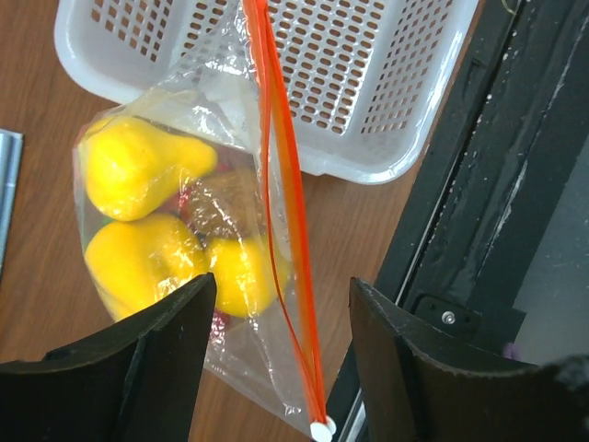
The vertical direction in the picture that takes the yellow fruit near 140,260 to the orange zip strip near 259,23 is up.
The horizontal direction the yellow fruit near 140,260 must move in the image to reach the orange zip strip near 259,23 is right.
